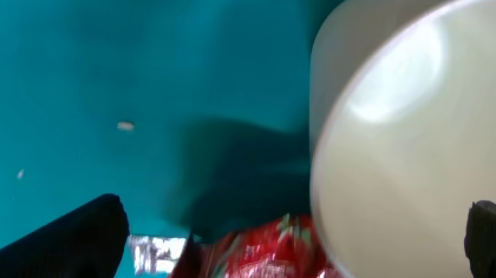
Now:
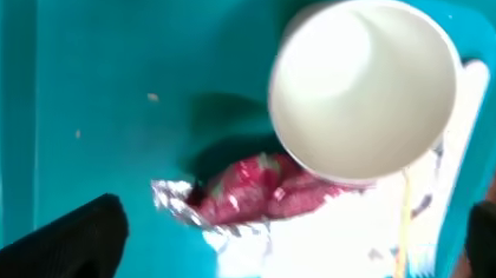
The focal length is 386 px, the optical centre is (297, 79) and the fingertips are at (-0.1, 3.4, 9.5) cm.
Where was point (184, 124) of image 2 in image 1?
[174, 162]
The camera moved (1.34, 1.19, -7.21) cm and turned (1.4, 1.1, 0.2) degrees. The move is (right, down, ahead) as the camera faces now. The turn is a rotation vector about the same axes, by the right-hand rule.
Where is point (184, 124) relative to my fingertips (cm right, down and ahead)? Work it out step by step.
Same point in image 1: (174, 162)
Lens distortion: small
Corrected for the turn = (174, 162) rotated by (-1.4, -1.1, -0.2) degrees = (165, 173)
Disparity in y = 173 - 124 = 49 px
Pixels from centre = 173 - 79 = 94 px
Depth = (focal length * move down - pixels from centre * move ahead) / disparity = (386 * 1.19 - 94 * (-7.21)) / 49 = (459.34 - (-677.74)) / 49 = 1137.08 / 49 = 23.2 cm
Right of the camera = (x - centre x) * depth / focal length = (184 - 297) * 23.2 / 386 = -6.8 cm
Down from the camera = (y - centre y) * depth / focal length = (124 - 79) * 23.2 / 386 = 2.7 cm
From the fingertips = (right, down, depth) - fingertips = (-6.8, 2.7, 23.2) - (-0.1, 3.4, 9.5) = (-6.7, -0.7, 13.7) cm
Between the fingers? no
